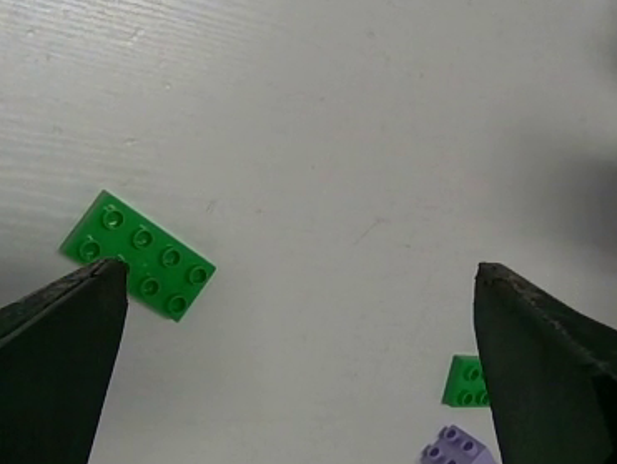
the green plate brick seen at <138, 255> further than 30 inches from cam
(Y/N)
N
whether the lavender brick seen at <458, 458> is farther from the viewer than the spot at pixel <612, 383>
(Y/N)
Y
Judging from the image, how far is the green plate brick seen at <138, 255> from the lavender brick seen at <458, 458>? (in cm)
~24.3 centimeters
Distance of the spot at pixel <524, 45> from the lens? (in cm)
It's roughly 39.1 centimeters from the lens.
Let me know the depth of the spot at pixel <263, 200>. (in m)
Roughly 0.325 meters from the viewpoint.
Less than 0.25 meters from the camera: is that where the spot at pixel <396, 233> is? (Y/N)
N
